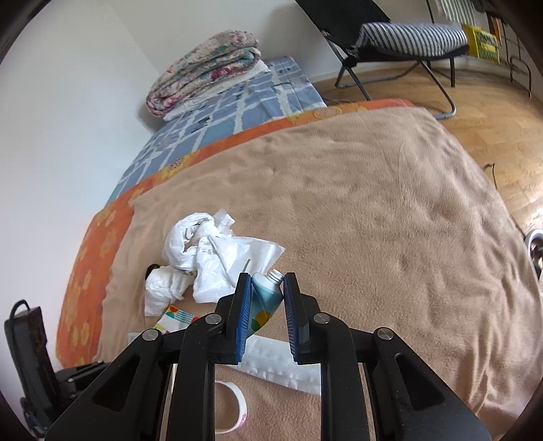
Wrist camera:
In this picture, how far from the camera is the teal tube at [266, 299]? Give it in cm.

11.0

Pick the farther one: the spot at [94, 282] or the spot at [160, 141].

spot at [160, 141]

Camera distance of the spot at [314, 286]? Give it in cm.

18.5

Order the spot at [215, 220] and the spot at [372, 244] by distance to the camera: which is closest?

spot at [372, 244]

